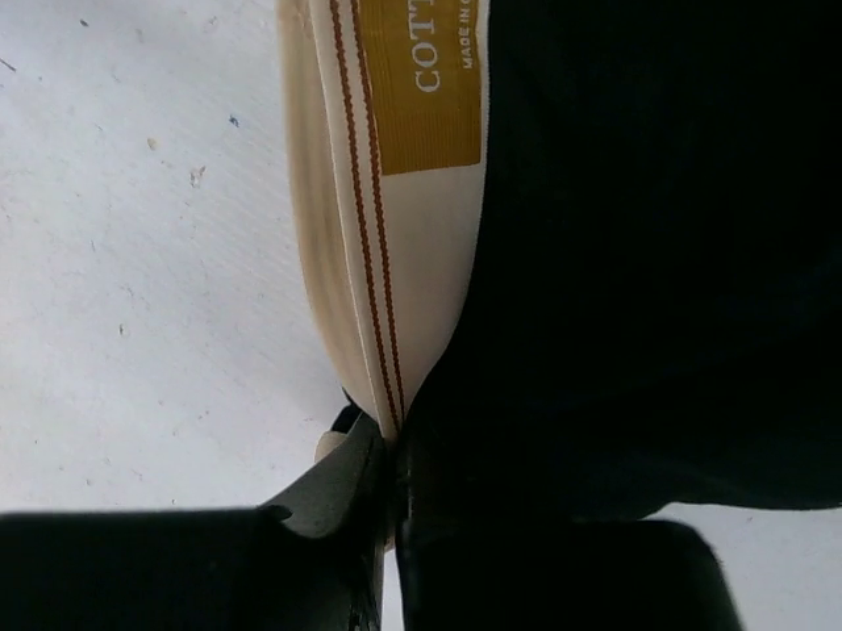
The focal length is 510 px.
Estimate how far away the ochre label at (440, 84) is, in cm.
10.1
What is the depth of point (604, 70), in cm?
10.3
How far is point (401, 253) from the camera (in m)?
0.113
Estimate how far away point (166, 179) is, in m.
0.141
